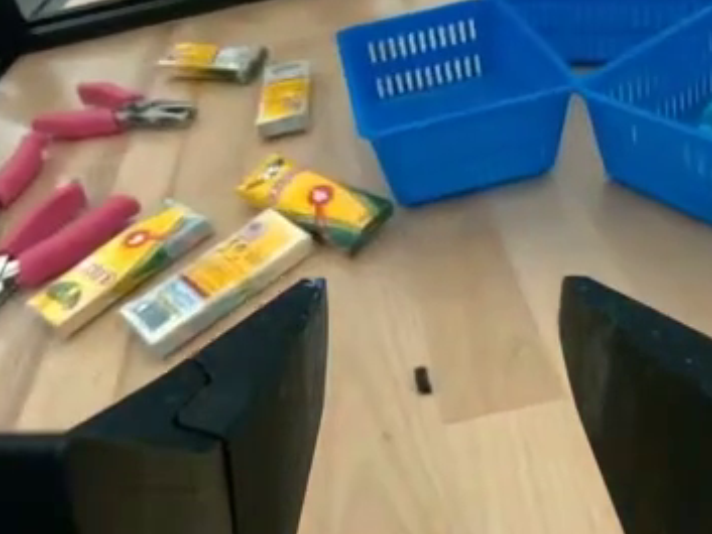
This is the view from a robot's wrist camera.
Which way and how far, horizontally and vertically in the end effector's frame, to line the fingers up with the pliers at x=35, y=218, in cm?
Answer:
left by 23.0 centimetres / down by 10.2 centimetres
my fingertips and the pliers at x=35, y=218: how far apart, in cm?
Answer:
37.2 centimetres
